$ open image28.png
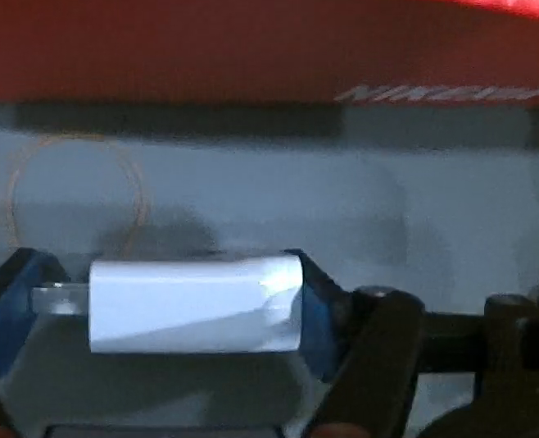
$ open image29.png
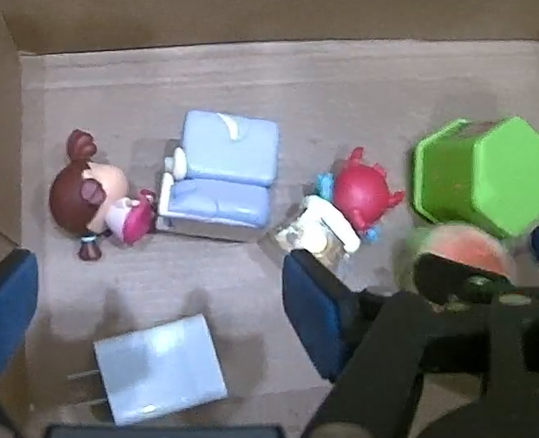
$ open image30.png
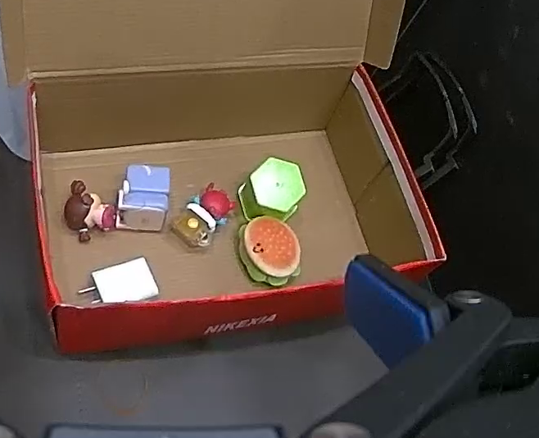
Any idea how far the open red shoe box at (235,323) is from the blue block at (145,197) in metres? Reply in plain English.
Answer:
Straight-line distance, the open red shoe box at (235,323) to the blue block at (145,197): 0.131 meters.
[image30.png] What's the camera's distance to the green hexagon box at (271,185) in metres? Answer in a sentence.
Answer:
From where the picture was taken, the green hexagon box at (271,185) is about 0.542 meters away.
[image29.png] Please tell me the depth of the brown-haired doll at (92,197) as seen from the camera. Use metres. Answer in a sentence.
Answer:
The brown-haired doll at (92,197) is at a depth of 0.226 meters.
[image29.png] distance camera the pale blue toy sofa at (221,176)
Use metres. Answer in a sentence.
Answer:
The camera is separated from the pale blue toy sofa at (221,176) by 0.228 meters.
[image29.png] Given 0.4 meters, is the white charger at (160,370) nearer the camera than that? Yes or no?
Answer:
Yes.
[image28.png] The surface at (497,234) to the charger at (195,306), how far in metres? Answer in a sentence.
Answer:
The charger at (195,306) lies at a distance from the surface at (497,234) of about 0.110 meters.
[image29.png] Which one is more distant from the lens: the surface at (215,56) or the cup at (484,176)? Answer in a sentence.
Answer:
Of the surface at (215,56) and the cup at (484,176), the one sitting further away is the surface at (215,56).
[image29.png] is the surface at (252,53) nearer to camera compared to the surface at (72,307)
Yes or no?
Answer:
No.
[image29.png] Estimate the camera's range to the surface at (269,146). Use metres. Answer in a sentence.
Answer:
Judging by eye, the surface at (269,146) is 0.232 meters from the camera.
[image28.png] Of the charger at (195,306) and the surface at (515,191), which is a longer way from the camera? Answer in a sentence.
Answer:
Of the charger at (195,306) and the surface at (515,191), the camera is farther from the surface at (515,191).
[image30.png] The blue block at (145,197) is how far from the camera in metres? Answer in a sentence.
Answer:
Along the camera's viewing axis, the blue block at (145,197) is 0.513 meters out.
